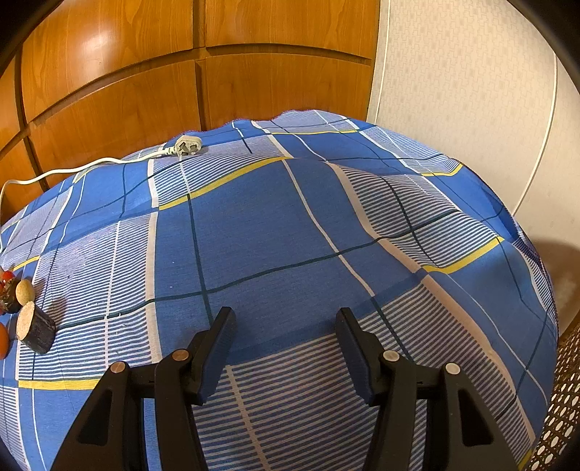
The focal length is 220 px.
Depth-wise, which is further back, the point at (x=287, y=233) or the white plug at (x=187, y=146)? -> the white plug at (x=187, y=146)
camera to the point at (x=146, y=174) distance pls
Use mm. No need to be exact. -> 203 millimetres
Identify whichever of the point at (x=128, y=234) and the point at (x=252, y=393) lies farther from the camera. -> the point at (x=128, y=234)
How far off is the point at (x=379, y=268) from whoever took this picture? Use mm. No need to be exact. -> 148 millimetres
